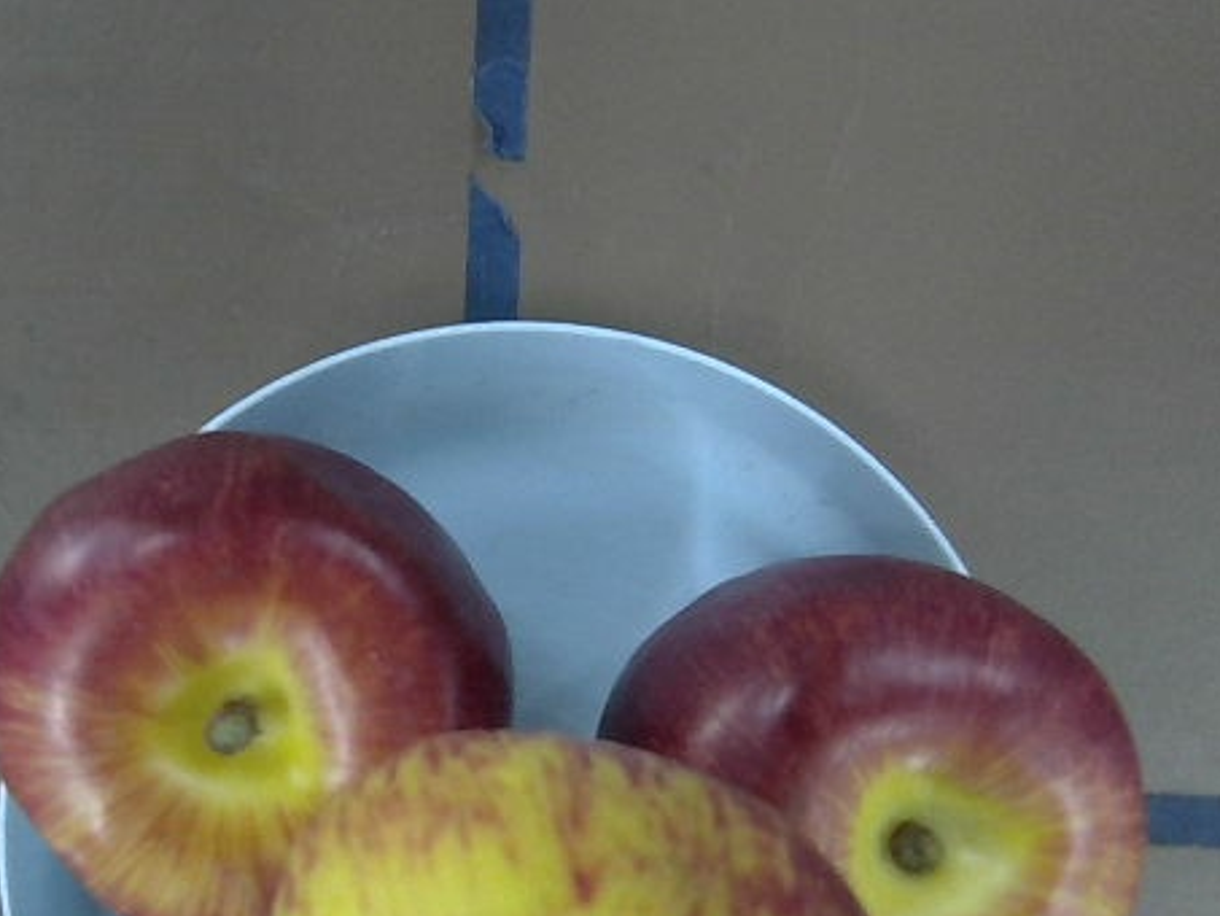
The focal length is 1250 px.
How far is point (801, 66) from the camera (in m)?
0.233
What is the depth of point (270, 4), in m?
0.232
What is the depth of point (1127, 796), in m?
0.171
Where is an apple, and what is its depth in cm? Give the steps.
Pixel: (235, 618)
Endpoints: (43, 833), (404, 493)
Size in the image = sqrt((404 - 43)**2 + (833 - 493)**2) = 496 px
True size ~ 6.9 cm
Depth = focal length * true size / size in the image = 1250 * 6.9 / 496 = 17.4 cm
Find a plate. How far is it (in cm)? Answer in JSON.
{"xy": [607, 470], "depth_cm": 23.2}
